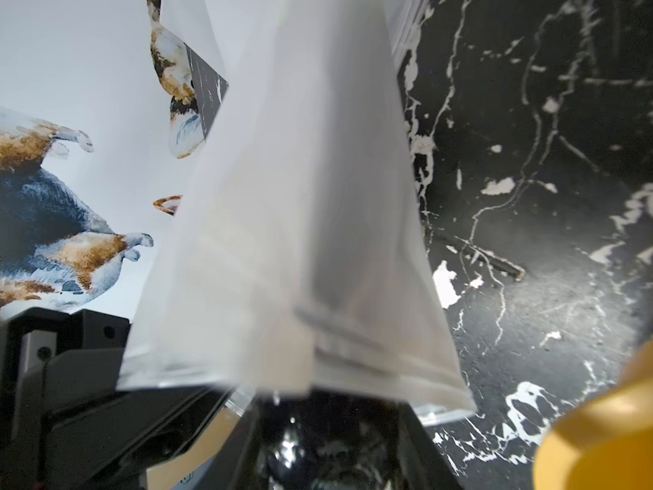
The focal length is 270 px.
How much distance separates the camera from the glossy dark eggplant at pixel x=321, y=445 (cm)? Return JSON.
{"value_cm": 7.3}
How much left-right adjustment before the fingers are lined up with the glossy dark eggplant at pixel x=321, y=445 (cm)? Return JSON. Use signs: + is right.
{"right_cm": -0.3}
